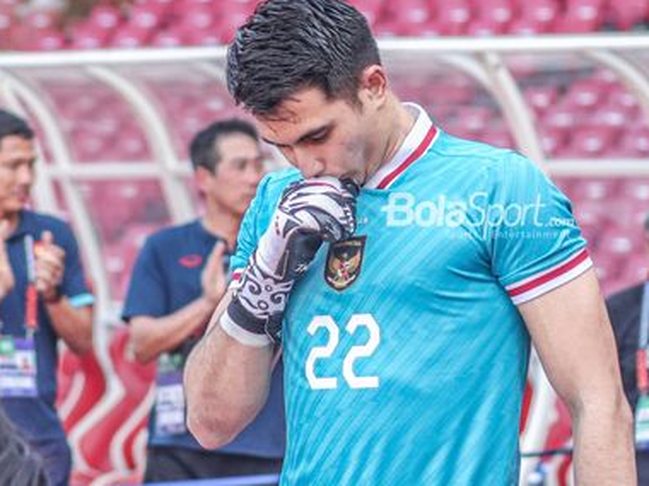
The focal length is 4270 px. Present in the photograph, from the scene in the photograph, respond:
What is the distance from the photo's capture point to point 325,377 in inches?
293

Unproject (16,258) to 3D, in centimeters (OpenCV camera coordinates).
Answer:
(-102, 5, 1414)

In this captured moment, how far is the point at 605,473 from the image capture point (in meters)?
7.15

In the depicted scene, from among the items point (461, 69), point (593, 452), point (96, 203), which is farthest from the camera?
point (96, 203)

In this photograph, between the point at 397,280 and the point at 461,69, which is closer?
the point at 397,280

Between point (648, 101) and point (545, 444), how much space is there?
1.56m

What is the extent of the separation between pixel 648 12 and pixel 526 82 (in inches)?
459

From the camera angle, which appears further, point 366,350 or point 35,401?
point 35,401

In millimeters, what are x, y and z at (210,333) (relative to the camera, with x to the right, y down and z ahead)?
(-209, 166, 7859)

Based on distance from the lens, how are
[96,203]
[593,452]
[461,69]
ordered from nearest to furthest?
[593,452]
[461,69]
[96,203]

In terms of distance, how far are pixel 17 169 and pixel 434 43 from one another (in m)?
3.99

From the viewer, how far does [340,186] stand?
727 centimetres

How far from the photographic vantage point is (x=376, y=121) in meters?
7.44

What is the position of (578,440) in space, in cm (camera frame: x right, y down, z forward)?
(43, 33, 721)

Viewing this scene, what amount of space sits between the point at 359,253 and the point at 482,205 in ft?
0.76

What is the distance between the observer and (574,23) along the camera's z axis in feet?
101

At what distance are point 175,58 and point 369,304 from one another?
11.9m

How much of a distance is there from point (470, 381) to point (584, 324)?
0.76 feet

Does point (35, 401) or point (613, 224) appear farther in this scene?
point (613, 224)

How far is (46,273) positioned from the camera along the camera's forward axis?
13.8 meters

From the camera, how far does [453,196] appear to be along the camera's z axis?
741 cm

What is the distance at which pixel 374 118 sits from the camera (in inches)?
292

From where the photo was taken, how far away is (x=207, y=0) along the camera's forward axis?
113ft
